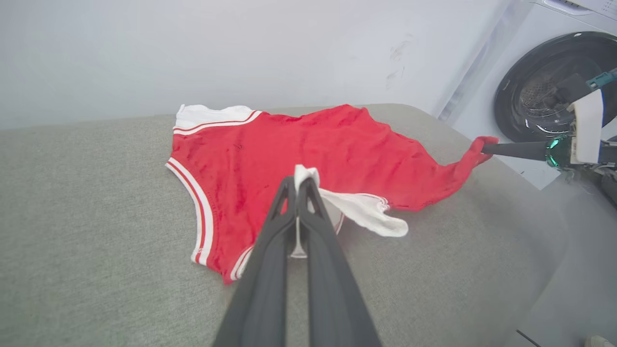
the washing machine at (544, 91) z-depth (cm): 85.7
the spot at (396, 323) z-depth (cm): 23.2
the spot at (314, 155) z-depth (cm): 38.3
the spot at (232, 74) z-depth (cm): 60.5
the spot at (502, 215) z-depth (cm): 39.4
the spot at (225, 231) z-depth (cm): 24.6
